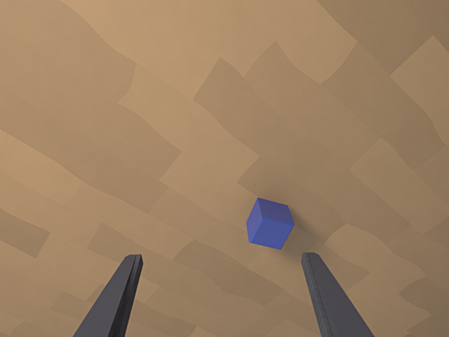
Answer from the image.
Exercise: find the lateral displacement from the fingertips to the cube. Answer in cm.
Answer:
From here, 4.2 cm to the right.
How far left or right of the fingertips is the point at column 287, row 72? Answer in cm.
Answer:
Estimate: 5.2 cm to the right.
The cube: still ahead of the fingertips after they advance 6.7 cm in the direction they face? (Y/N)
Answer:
Y
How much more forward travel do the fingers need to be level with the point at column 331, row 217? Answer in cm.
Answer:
14.4 cm from the fingertips.
